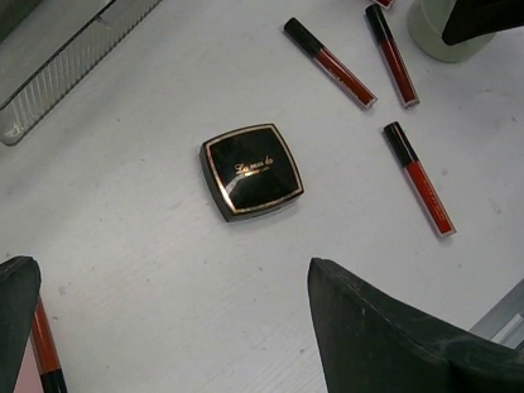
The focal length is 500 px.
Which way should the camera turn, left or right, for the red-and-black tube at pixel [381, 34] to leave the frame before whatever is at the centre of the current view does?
Left
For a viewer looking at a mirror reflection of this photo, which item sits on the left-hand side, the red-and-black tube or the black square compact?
The red-and-black tube
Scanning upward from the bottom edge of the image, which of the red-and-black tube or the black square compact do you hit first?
The black square compact
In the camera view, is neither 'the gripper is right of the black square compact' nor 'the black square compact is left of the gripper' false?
No
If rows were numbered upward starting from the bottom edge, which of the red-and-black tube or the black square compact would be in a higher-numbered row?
The red-and-black tube
